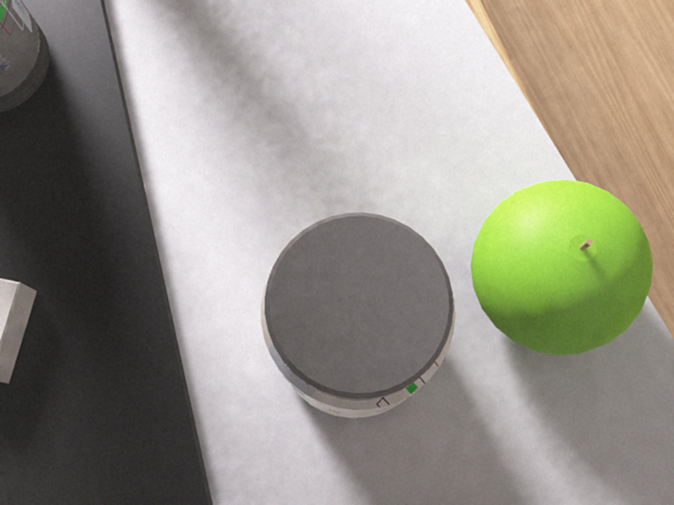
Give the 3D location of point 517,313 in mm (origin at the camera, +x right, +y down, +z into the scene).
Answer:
(79, 27, 359)

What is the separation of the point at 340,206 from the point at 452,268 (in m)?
0.07

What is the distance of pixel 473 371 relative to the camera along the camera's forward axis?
410mm

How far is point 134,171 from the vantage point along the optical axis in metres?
0.42

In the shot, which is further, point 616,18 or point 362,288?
point 616,18

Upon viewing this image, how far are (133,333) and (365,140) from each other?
15.8cm

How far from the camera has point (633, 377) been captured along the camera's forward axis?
1.343 feet

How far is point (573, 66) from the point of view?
3.972 ft

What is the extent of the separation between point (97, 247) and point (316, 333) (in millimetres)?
159

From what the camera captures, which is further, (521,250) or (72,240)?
(72,240)

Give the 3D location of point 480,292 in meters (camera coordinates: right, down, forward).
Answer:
(0.066, 0.018, 0.376)

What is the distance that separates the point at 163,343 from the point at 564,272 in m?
0.19

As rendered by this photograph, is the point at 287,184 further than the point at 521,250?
Yes

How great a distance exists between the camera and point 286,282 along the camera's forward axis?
0.31 m

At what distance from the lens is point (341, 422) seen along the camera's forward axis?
1.327 ft

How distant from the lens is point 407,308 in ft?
1.02

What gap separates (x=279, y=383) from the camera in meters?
0.41
